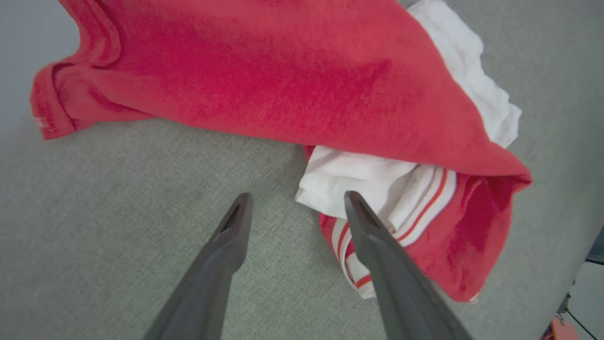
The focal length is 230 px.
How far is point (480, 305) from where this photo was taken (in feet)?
0.65

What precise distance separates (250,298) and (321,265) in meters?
0.06

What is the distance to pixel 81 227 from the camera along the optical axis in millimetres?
157

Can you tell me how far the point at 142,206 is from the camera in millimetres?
162

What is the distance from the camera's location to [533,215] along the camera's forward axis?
0.704 feet

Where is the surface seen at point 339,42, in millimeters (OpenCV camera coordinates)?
(24, -76, 144)

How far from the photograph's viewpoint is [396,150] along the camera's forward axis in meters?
0.14

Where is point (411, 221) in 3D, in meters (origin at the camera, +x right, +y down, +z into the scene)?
(0.073, 0.038, 0.153)

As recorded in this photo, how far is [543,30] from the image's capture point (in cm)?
23.3

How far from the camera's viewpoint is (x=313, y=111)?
0.14 meters

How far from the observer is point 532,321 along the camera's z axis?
0.722 feet

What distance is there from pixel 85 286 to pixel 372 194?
0.676 ft

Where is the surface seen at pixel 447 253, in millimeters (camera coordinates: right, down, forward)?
(107, 65, 168)

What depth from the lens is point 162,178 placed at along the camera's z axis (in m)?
0.17

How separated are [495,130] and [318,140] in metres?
0.15

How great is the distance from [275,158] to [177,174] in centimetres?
7.2

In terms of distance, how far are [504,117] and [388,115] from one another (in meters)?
0.12
